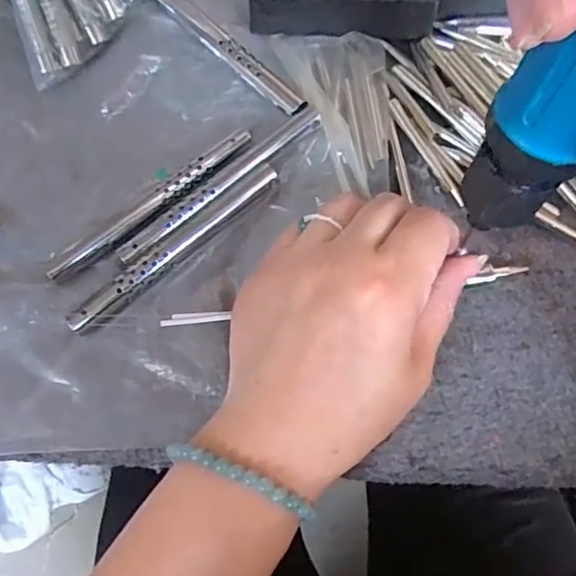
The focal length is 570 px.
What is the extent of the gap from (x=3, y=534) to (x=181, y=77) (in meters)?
0.69

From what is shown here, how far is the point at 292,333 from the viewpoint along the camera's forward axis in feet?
0.66

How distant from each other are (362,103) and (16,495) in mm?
707

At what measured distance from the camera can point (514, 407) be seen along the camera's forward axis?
238 mm

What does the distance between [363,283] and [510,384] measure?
9.5cm

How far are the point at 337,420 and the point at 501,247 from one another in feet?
0.39

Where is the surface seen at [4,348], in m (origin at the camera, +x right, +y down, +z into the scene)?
(-0.121, 0.026, 0.242)

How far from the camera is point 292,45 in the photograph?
0.28 m

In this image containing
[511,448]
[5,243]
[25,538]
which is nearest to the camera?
[511,448]

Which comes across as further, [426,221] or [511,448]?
[511,448]

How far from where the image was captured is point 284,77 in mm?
269

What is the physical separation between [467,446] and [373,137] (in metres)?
0.14

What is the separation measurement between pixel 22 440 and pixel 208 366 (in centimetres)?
8.1

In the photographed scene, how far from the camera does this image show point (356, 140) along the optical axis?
268mm

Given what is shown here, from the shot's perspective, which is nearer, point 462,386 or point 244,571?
point 244,571

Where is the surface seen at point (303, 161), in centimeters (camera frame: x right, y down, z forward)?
(0.7, -5.8, 25.9)

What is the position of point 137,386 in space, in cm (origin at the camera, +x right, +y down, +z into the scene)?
(-6.2, 4.1, 23.6)

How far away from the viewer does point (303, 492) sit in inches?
7.63

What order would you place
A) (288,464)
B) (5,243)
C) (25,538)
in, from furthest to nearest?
(25,538) > (5,243) > (288,464)

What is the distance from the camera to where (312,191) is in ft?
0.85

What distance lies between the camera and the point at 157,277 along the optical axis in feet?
0.80

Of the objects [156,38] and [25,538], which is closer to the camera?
[156,38]

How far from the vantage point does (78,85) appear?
0.28 meters
